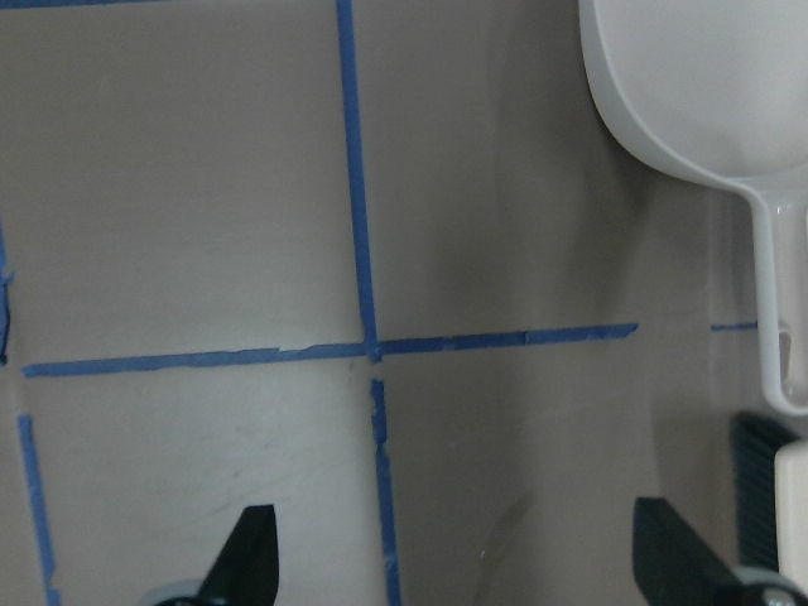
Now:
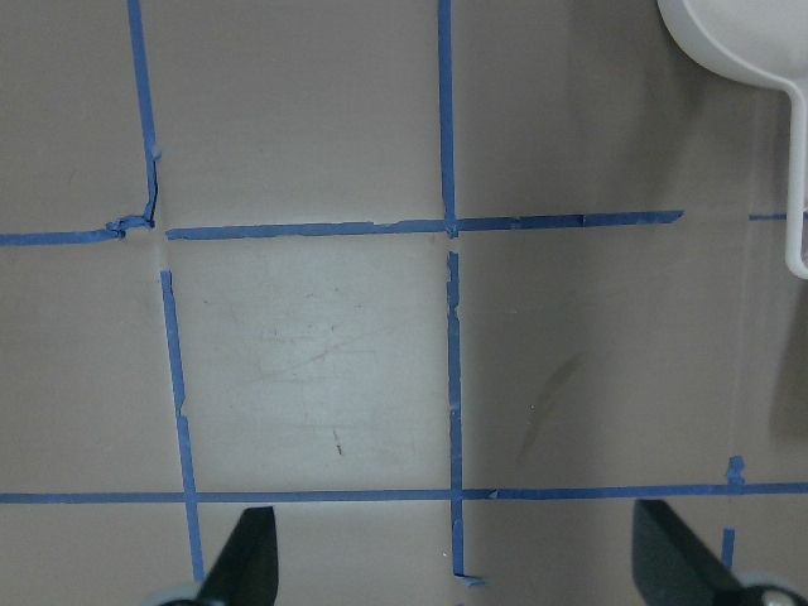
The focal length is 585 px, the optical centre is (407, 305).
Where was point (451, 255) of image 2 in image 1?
[374, 383]
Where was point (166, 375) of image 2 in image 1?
[28, 542]
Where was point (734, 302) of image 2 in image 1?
[699, 423]
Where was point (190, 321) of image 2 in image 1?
[56, 475]
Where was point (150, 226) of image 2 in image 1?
[3, 362]
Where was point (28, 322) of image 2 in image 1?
out of view
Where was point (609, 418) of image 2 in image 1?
[567, 562]
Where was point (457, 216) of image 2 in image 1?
[379, 338]
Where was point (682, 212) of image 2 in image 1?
[636, 325]
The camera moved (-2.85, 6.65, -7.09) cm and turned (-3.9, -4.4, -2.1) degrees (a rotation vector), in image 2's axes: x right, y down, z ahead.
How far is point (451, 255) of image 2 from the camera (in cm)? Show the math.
In image 1: (374, 383)
Lens distortion: small
With the camera's turn undone = (374, 383) rotated by (3.9, 4.4, 2.1) degrees = (417, 342)
Shift in y = 342 - 255 = 87 px
Pixels from centre = 342 - 305 = 37 px
Depth = (focal length × move down - pixels from centre × move ahead) / shift = (585 × 6.65 - 37 × (-7.09)) / 87 = (3890.25 - (-262.33)) / 87 = 4152.58 / 87 = 47.7 cm
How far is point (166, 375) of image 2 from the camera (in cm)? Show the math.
In image 1: (28, 542)
Lens distortion: small
With the camera's turn undone = (28, 542) rotated by (3.9, 4.4, 2.1) degrees = (90, 475)
Shift in y = 475 - 375 = 100 px
Pixels from centre = 475 - 305 = 170 px
Depth = (focal length × move down - pixels from centre × move ahead) / shift = (585 × 6.65 - 170 × (-7.09)) / 100 = (3890.25 - (-1205.3)) / 100 = 5095.55 / 100 = 51.0 cm
